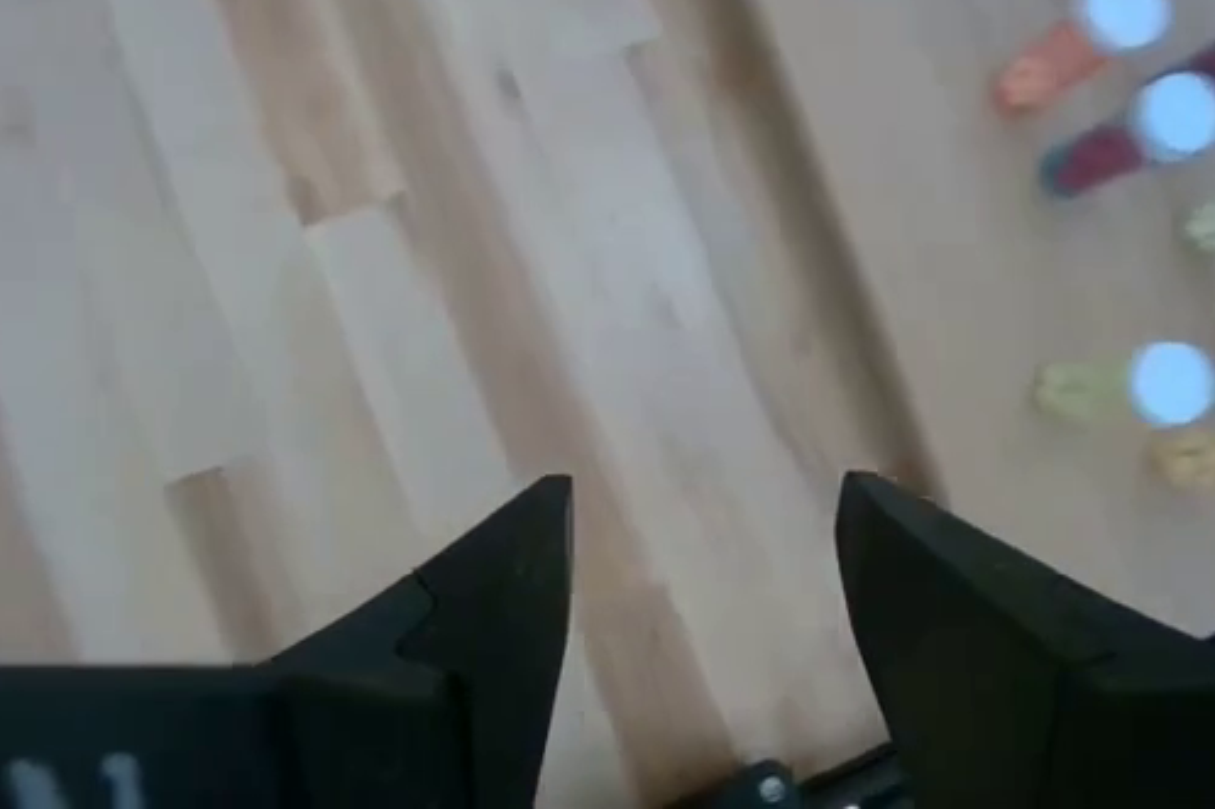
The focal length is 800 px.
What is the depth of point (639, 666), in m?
0.33
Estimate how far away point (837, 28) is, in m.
0.31
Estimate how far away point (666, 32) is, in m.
0.35
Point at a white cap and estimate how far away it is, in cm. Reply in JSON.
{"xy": [1174, 380], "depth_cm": 24.6}
